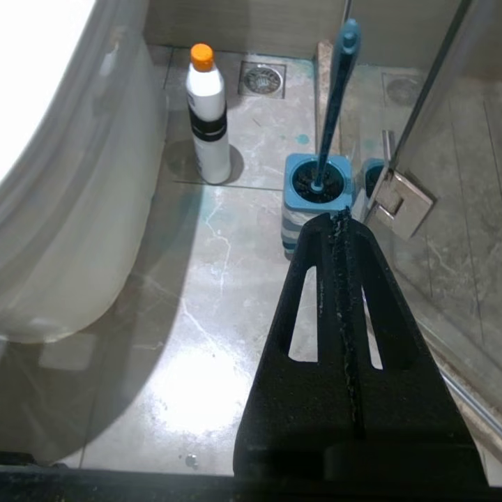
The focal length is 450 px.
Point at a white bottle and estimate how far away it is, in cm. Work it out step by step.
Pixel: (206, 96)
Edges: (191, 115), (226, 112)
Apparent span = sqrt((226 - 191)^2 + (115 - 112)^2) = 35 px
Actual span ≈ 5.1 cm
Distance = focal length * actual span / apparent span = 450 * 5.1 / 35 = 65.6 cm
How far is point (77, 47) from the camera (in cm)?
35.6
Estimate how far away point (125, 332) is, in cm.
66.3
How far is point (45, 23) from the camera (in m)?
0.369
